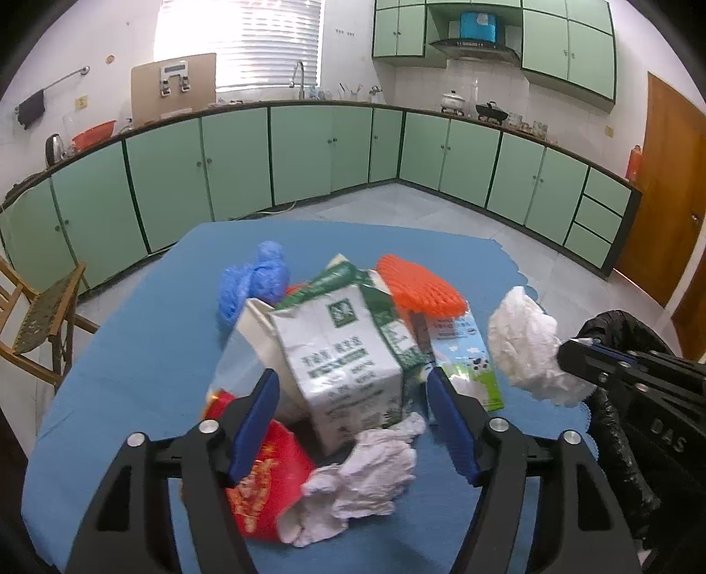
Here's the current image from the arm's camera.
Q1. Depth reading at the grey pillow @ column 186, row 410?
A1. I can't spot any grey pillow.

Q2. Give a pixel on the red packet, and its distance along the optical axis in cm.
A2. column 260, row 477, 11.2 centimetres

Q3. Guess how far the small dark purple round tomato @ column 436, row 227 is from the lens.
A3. I can't find the small dark purple round tomato in this picture.

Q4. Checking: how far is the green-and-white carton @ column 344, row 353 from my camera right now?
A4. 13.2 centimetres

